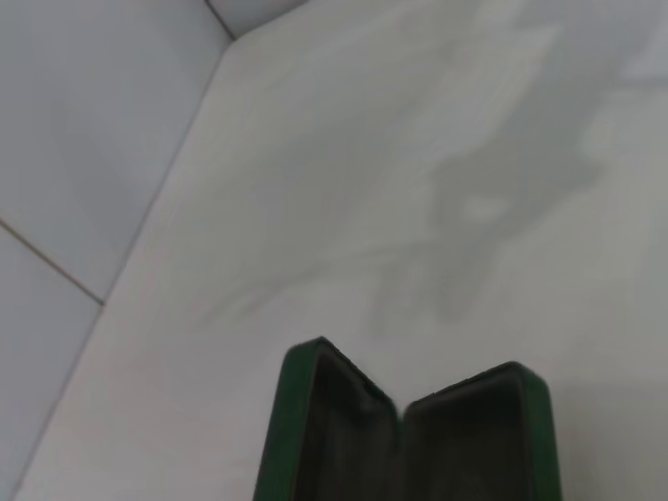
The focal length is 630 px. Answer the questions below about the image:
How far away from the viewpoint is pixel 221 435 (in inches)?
13.67

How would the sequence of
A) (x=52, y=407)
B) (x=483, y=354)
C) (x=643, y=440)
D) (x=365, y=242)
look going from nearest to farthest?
(x=643, y=440)
(x=483, y=354)
(x=365, y=242)
(x=52, y=407)

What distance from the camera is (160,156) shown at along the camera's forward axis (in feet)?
1.96

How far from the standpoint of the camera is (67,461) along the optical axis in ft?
1.32

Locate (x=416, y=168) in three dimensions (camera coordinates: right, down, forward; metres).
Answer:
(0.058, -0.055, 0.410)

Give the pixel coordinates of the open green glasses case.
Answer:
(407, 439)

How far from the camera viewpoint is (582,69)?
1.269 ft

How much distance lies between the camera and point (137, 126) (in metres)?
0.58

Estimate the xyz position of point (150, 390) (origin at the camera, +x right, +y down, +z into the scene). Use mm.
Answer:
(-112, 87, 405)

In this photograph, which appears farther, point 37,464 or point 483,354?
point 37,464

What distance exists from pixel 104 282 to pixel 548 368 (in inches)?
14.22

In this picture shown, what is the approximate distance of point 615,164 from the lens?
1.066ft

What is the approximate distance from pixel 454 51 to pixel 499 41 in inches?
1.37

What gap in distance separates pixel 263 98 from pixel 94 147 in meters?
0.16

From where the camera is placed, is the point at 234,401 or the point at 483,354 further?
the point at 234,401

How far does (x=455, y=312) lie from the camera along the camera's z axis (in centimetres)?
31.7

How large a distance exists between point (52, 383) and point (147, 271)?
0.351 feet

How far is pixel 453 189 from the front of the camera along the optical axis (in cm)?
37.9
